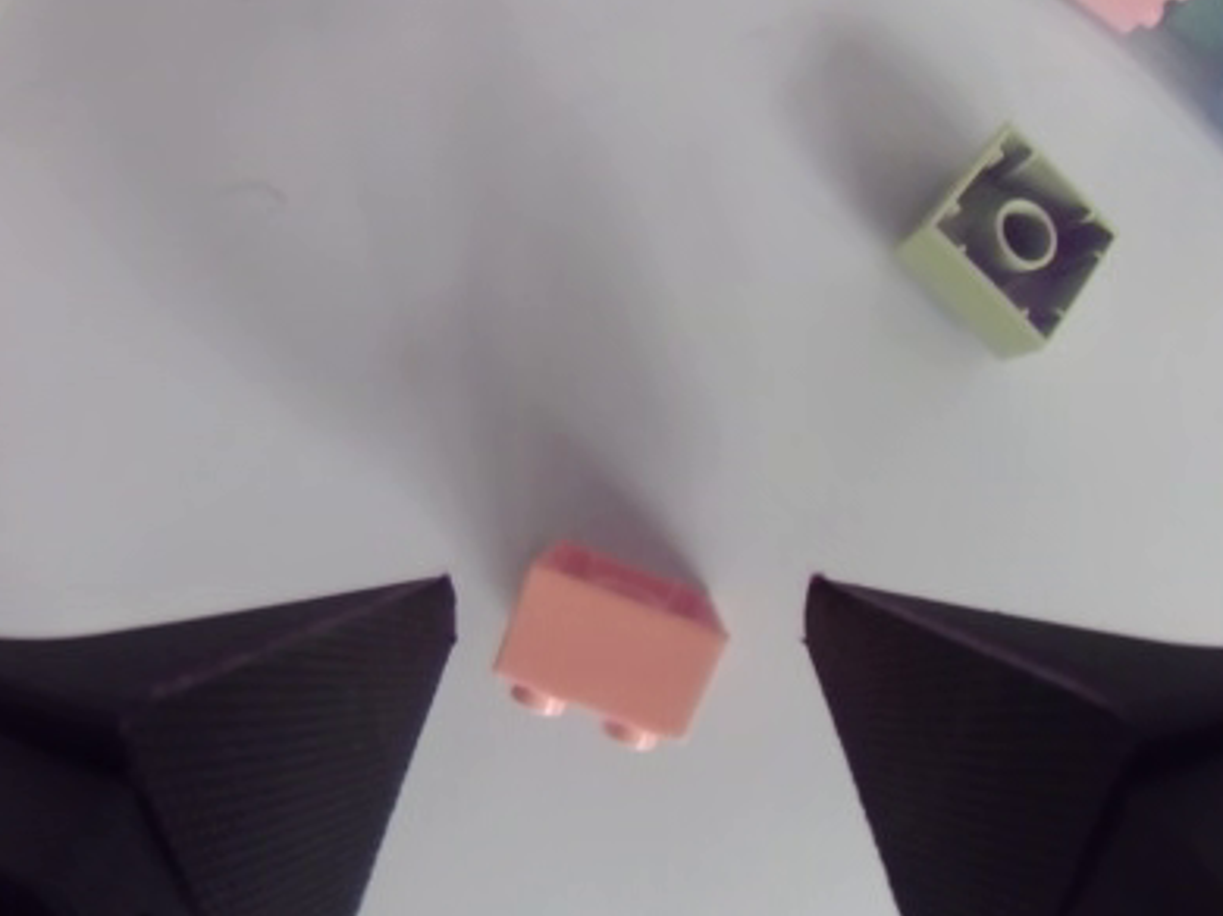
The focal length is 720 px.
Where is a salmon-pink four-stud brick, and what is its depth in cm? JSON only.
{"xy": [616, 632], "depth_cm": 10.2}
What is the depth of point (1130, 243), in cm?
13.4
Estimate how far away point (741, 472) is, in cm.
13.3
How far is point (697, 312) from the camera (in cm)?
13.5
